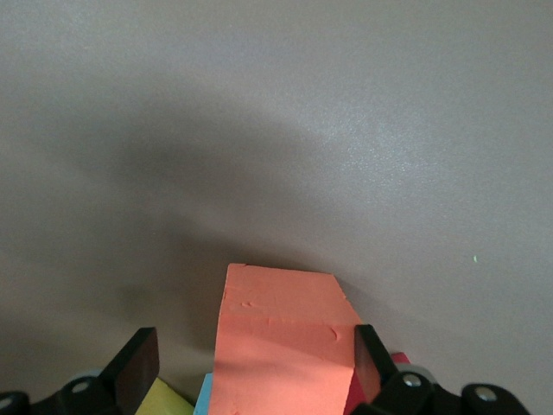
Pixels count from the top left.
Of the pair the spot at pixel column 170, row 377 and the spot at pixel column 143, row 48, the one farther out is the spot at pixel column 170, row 377.
